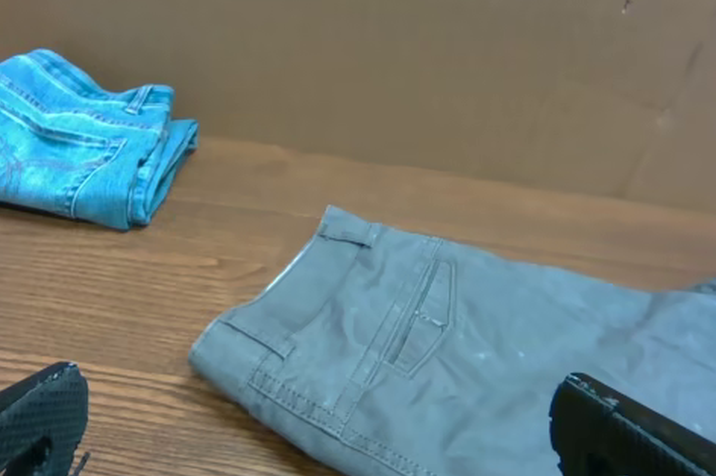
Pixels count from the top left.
Prompt: Check the distance from my fingertips to the light-blue garment located at 29,140.
Response: Distance is 17.6 inches.

